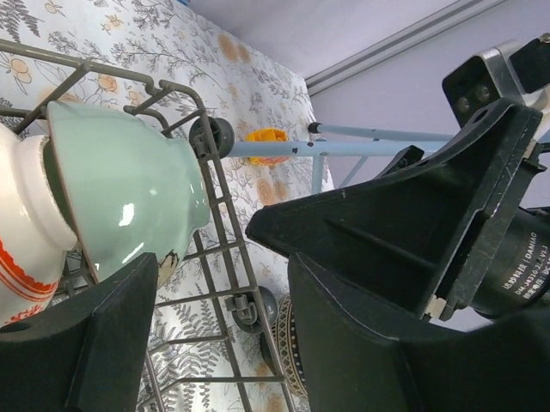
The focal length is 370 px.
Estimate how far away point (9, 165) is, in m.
0.132
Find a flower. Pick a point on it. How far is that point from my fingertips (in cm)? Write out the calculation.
Where the fingertips would meet: at (224, 256), depth ≈ 14.9 cm
Flower: at (229, 51), depth ≈ 49.1 cm
Forward = object depth - fingertip depth = 49.1 - 14.9 = 34.2 cm
Right of the fingertips ≈ 0.1 cm
Down from the fingertips ≈ -23.1 cm
Total distance = √(forward² + right² + down²) = √(34.2² + 0.1² + (-23.1)²) = 41.3 cm
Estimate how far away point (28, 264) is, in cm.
13.4
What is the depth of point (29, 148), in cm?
13.7
